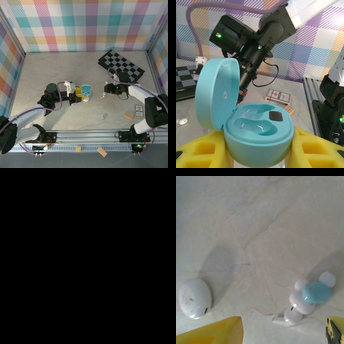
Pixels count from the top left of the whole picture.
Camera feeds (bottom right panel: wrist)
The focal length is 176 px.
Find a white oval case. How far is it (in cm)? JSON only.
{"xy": [195, 298], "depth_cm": 20.0}
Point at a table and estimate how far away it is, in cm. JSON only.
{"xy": [230, 205], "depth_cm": 18.9}
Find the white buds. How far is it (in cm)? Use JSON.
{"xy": [299, 303], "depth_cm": 13.7}
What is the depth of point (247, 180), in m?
0.17
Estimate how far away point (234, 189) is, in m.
0.18
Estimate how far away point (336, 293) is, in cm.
13.3
